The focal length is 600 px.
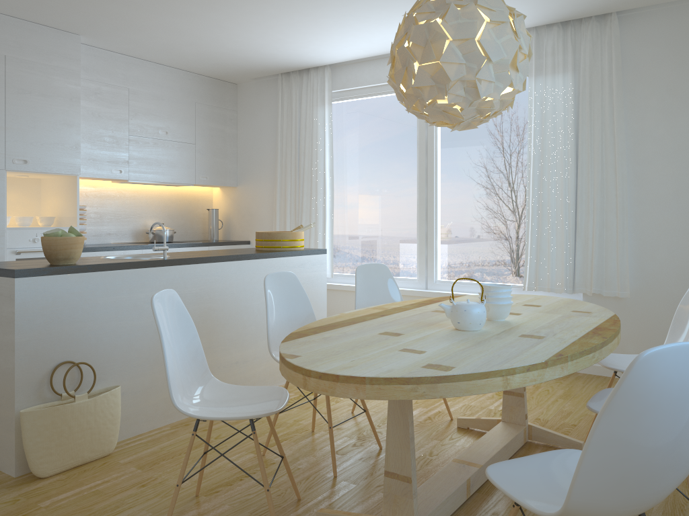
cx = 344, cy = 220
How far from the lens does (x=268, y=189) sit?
640cm

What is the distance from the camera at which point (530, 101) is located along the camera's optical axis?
4.79m

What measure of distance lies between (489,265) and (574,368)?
10.3 feet

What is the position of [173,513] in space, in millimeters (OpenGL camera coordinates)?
(-685, -1174, -2381)

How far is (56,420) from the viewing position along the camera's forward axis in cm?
273

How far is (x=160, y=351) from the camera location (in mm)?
3376

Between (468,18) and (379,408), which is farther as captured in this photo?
(379,408)

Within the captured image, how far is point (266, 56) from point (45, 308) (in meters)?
3.40

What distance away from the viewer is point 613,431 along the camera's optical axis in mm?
1316

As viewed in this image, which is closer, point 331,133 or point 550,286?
point 550,286

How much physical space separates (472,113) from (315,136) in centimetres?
349

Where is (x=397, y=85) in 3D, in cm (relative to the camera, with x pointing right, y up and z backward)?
(23, 59, -262)

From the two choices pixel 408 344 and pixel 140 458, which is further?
pixel 140 458

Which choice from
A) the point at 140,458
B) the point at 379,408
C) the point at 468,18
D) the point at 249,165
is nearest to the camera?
the point at 468,18

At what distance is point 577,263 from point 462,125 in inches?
93.1

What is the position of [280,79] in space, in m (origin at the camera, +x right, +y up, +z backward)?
(-0.66, 1.47, -6.22)

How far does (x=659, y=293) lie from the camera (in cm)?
428

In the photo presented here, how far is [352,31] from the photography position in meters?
4.82

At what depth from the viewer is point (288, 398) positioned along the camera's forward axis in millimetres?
2356

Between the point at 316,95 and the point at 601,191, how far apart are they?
2.86m

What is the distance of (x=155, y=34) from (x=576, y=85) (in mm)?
3386

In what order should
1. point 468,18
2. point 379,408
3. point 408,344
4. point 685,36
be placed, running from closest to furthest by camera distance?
point 408,344
point 468,18
point 379,408
point 685,36

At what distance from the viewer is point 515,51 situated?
8.08ft
